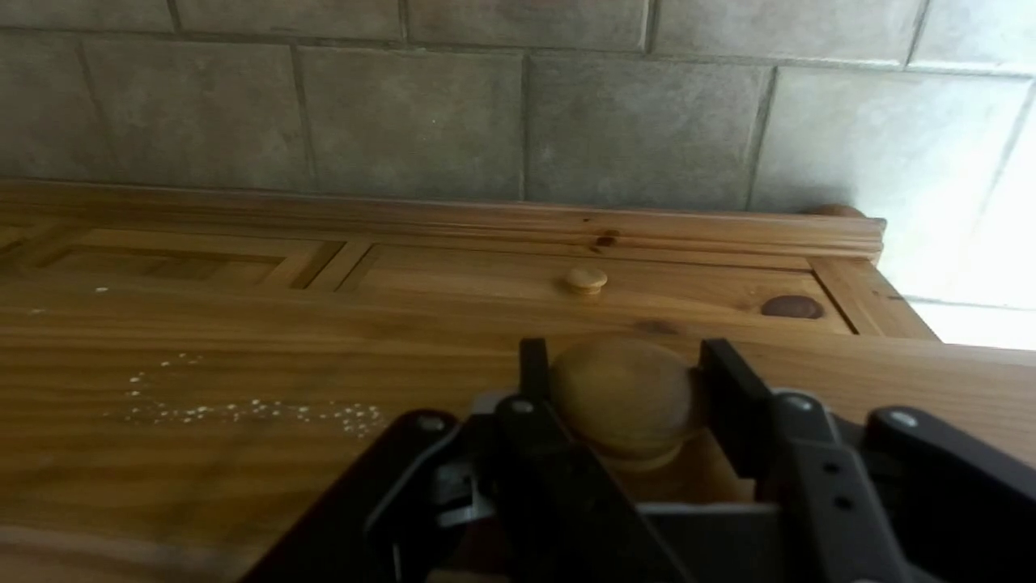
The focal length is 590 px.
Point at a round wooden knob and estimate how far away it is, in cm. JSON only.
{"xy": [584, 280], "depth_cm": 63.1}
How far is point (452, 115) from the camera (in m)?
0.80
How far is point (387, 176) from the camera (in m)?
0.85
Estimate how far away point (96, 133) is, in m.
0.87
